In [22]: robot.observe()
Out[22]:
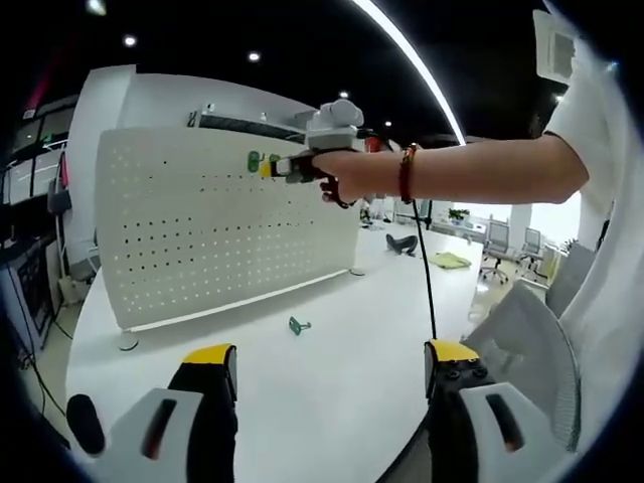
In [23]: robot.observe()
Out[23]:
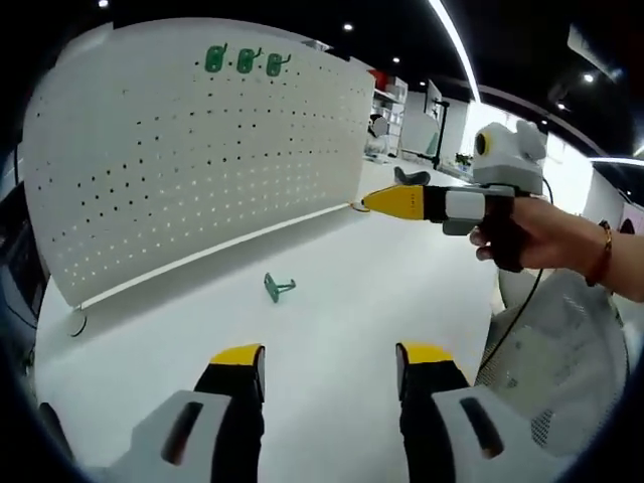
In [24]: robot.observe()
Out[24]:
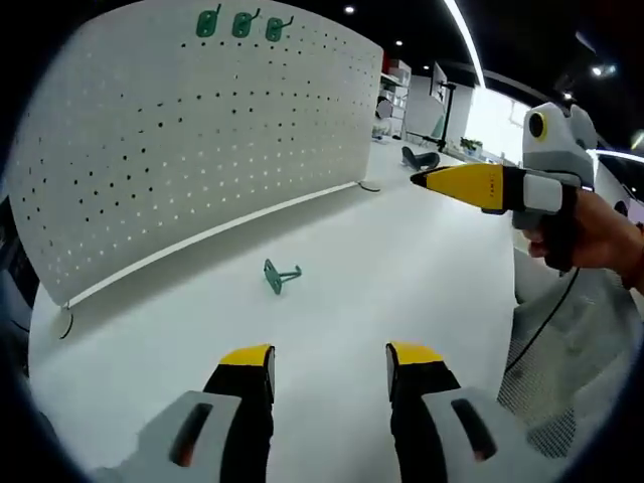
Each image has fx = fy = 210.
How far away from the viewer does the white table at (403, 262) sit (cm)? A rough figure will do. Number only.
29
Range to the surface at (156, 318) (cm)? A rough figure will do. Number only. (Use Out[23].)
20
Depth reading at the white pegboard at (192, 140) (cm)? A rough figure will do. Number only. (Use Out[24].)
20
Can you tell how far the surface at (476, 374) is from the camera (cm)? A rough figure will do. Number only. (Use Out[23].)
18
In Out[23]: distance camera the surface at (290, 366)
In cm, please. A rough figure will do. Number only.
19
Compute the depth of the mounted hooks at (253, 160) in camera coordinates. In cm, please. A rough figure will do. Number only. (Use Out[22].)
39
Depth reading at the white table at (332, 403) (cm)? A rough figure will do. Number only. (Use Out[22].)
23
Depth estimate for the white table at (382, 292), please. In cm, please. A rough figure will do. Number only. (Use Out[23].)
30
